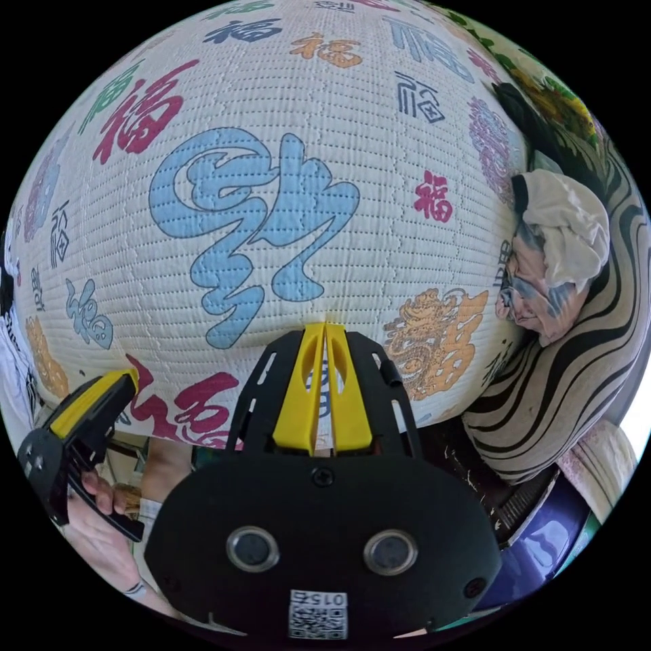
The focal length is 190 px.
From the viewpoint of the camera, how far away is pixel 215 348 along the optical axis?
0.461 feet

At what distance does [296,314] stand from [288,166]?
10.5cm

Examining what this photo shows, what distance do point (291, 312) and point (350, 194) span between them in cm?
9.5

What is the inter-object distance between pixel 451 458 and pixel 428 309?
403mm

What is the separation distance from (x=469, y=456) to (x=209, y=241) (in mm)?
553

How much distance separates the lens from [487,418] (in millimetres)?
260

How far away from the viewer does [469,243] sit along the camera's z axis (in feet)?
0.470

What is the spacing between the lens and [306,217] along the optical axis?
0.114 meters

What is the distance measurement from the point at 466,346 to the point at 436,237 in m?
0.153

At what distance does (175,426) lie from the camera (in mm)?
175

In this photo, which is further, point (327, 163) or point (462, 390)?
point (462, 390)

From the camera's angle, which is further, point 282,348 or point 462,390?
point 462,390

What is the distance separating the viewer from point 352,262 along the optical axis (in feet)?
0.438

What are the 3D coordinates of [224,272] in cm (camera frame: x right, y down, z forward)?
(-7.1, -4.0, 11.7)

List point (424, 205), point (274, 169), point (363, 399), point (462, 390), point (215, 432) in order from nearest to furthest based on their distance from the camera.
point (363, 399)
point (274, 169)
point (424, 205)
point (215, 432)
point (462, 390)

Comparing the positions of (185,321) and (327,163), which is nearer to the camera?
(327,163)

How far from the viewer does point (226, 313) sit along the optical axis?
0.426 feet

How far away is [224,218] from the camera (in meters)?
0.101

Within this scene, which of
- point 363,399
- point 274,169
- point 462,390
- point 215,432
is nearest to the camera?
point 363,399

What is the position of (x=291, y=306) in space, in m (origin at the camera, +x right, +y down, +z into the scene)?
(-0.027, -0.018, 0.139)

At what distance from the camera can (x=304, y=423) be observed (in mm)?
65

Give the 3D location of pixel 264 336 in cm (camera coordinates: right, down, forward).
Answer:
(-5.0, 0.4, 14.5)

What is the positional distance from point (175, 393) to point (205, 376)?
50mm
